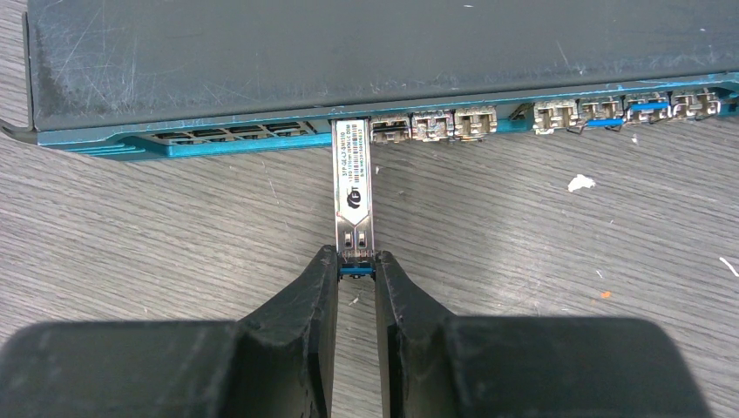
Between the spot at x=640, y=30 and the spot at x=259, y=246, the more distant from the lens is the spot at x=259, y=246.
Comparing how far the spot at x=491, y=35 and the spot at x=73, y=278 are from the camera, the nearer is the spot at x=491, y=35.
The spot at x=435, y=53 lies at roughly 11.5cm from the camera.
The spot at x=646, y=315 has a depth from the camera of 15.0cm.
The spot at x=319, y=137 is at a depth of 15.4cm.
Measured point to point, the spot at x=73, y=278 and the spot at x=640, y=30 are 23.8cm apart.
